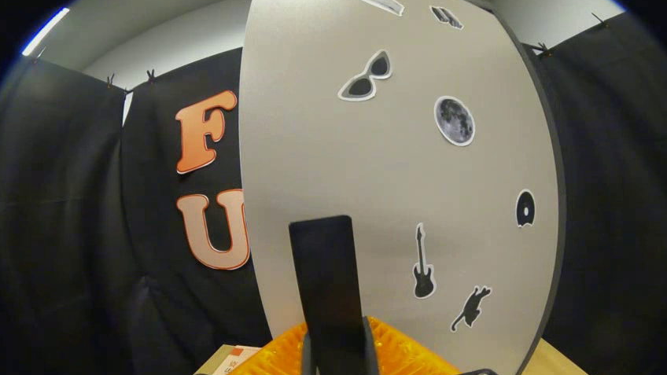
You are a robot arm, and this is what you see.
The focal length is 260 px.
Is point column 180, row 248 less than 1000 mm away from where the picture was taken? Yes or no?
Yes.

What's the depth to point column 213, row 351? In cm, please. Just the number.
70.8

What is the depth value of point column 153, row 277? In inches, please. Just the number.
28.9

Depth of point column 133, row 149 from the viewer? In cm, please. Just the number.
80.0

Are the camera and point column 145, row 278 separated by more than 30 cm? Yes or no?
Yes.

